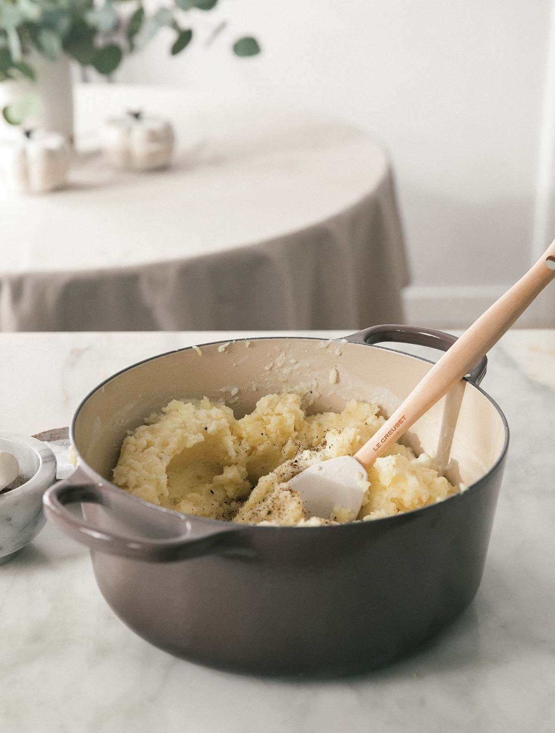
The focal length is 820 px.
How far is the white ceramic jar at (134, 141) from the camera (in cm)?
179.4
